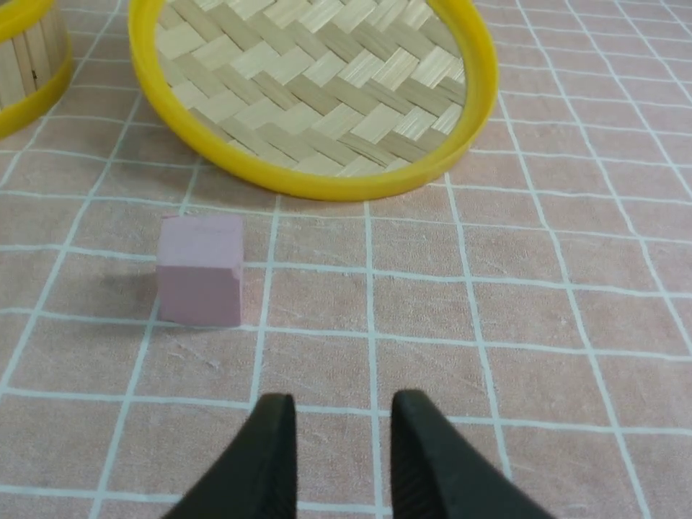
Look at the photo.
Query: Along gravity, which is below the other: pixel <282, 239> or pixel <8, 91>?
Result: It's pixel <282, 239>.
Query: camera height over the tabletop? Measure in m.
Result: The camera is at 0.213 m.
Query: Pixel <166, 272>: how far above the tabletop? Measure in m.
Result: Its height is 0.030 m.
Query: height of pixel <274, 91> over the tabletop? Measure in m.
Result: It's 0.018 m up.
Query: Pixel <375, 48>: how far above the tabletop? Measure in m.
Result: It's 0.039 m up.
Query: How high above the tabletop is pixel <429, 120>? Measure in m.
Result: Its height is 0.022 m.
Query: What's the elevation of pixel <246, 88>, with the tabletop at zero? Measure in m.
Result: It's 0.017 m up.
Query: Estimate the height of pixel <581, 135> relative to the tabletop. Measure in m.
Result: It's 0.000 m up.
